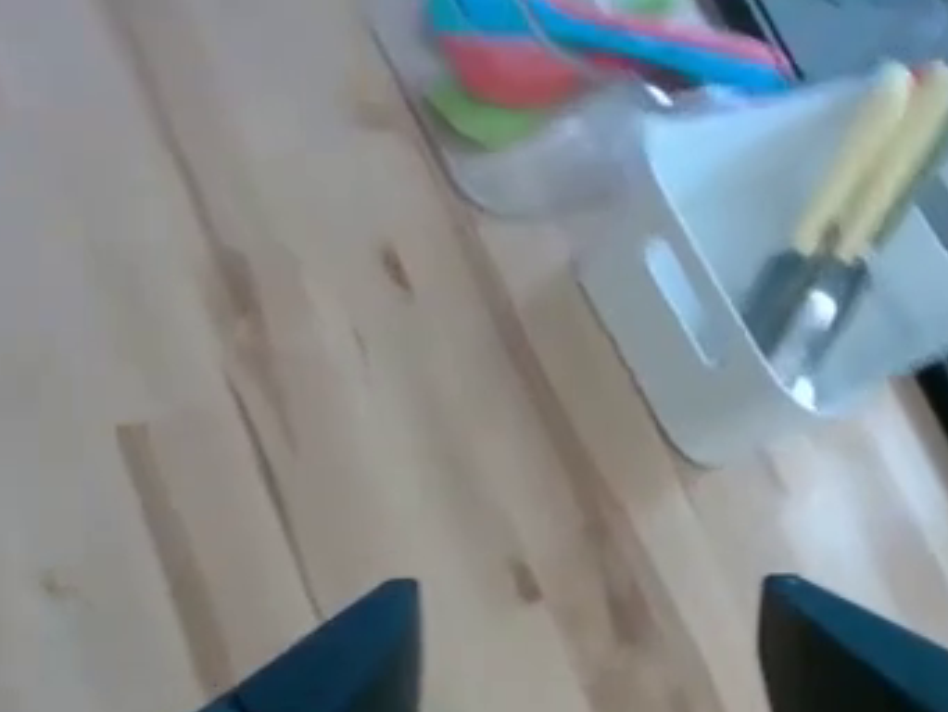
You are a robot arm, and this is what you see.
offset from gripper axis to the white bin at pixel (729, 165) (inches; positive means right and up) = [3.4, 1.5]
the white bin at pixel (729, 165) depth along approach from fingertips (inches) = 14.2
